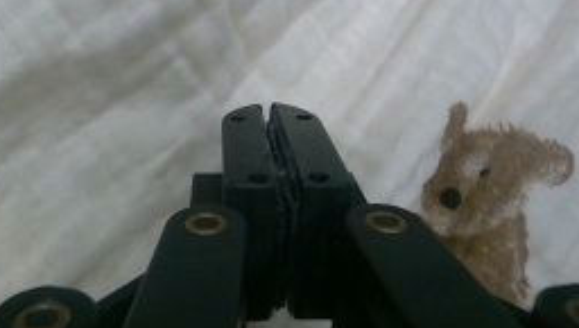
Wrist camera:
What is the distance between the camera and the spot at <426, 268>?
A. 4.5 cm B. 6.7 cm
B.

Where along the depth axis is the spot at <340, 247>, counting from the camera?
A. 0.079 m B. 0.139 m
A.

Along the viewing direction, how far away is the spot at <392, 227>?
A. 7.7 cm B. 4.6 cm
A.

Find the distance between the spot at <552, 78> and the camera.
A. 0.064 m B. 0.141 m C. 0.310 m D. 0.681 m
B.

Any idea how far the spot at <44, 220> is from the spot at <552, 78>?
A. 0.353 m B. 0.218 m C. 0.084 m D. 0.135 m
D.

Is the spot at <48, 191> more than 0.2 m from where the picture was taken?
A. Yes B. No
B.

